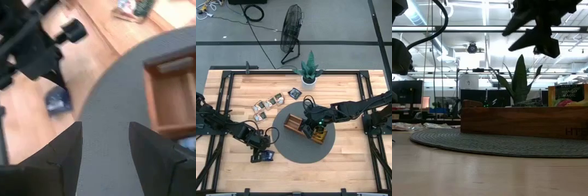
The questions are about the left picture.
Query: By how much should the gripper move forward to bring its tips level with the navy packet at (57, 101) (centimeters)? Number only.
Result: 23.1
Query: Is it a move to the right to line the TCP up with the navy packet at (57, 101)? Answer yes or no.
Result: No.
